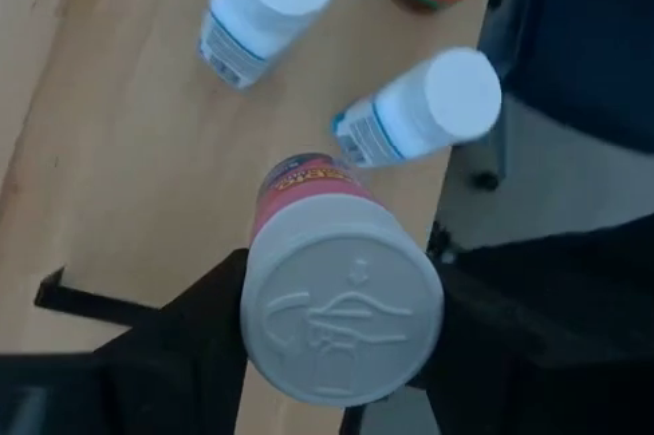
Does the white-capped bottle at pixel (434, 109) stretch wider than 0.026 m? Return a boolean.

true

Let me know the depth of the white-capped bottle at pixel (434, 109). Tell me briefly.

The white-capped bottle at pixel (434, 109) sits about 0.180 m away.

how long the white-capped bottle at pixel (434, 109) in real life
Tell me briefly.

I make the white-capped bottle at pixel (434, 109) about 0.089 m.

